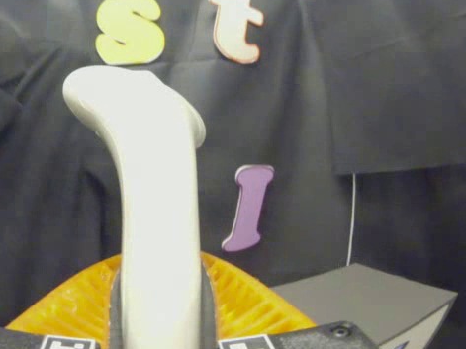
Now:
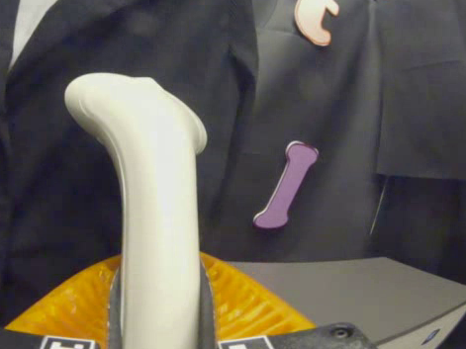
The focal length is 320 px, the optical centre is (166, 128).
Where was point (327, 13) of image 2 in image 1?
[251, 25]
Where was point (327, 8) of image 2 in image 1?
[250, 20]
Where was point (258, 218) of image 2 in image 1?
[226, 244]
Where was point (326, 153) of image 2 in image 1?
[282, 167]
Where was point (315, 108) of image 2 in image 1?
[259, 125]
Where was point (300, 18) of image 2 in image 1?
[220, 41]
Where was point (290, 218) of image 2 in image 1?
[261, 236]
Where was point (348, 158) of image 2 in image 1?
[307, 165]
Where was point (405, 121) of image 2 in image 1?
[358, 119]
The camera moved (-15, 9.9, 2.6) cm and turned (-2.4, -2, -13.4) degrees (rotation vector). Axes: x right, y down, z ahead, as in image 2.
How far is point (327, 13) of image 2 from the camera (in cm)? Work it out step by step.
Match in image 1: (251, 25)
Lens distortion: too large to triangulate
Depth by eye ≈ 91.6 cm
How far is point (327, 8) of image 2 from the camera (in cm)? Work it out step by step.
Match in image 1: (250, 20)
Lens distortion: too large to triangulate
Depth by eye ≈ 90.5 cm
